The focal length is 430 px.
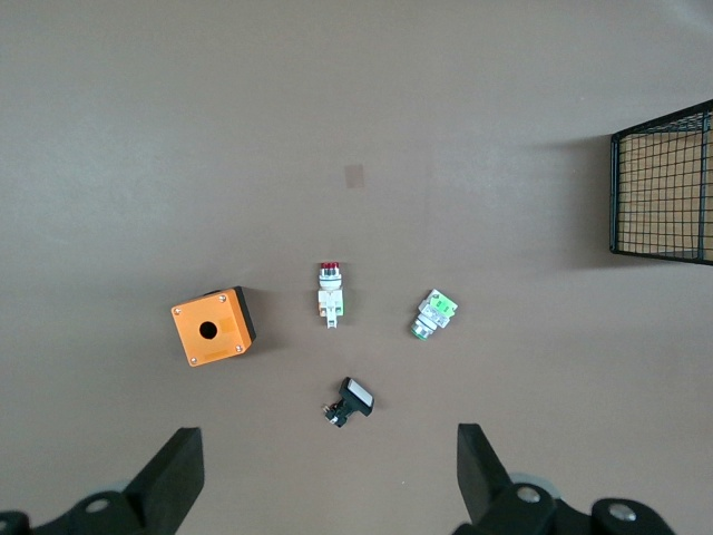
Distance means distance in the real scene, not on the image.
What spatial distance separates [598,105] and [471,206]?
0.208 m

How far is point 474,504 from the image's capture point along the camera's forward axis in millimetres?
128

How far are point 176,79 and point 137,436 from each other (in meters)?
0.481

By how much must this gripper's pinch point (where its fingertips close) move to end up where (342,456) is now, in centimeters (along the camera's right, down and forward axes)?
(-1.4, 19.7, 44.2)

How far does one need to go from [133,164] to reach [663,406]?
2.605 ft

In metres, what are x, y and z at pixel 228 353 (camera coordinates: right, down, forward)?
(-0.159, 0.099, 0.521)

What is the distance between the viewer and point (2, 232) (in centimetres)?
55.9

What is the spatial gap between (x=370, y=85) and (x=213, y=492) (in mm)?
597

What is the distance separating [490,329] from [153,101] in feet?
1.741

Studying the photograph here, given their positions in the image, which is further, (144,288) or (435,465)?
(435,465)

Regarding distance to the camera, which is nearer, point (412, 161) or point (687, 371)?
point (412, 161)

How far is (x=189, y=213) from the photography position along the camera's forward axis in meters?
0.561

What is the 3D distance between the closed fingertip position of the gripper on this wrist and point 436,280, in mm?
431

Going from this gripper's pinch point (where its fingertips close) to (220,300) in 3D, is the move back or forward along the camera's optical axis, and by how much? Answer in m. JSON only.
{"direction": "forward", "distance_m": 0.350}

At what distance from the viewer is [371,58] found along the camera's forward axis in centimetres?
54.1

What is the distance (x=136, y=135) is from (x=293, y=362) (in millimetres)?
359

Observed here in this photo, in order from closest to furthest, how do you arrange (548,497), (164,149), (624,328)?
(548,497) → (164,149) → (624,328)

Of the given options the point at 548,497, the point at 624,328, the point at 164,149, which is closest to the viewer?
the point at 548,497

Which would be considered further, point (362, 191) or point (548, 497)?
point (362, 191)

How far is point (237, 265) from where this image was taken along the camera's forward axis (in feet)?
1.873

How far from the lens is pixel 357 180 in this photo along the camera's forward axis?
1.836 feet

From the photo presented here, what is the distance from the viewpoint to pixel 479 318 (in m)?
0.585

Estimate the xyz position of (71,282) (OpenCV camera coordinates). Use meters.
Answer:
(-0.383, 0.014, 0.569)

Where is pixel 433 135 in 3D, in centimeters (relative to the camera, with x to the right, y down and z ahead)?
(9.5, -17.6, 55.5)

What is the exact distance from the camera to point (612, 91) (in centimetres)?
55.2

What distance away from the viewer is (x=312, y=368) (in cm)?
59.0

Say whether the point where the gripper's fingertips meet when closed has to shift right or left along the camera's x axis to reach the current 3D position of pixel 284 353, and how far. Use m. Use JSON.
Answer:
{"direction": "left", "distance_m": 0.092}
